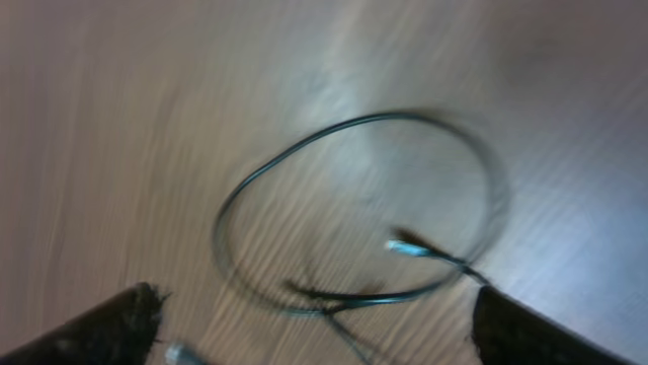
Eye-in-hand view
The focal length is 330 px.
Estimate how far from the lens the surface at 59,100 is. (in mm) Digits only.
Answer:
321
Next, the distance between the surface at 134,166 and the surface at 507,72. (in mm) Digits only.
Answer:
332
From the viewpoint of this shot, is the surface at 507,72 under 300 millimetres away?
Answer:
Yes.
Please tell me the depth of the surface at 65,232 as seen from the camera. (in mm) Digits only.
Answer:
381
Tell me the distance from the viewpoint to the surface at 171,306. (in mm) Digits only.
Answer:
375
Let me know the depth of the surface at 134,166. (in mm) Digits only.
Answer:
323
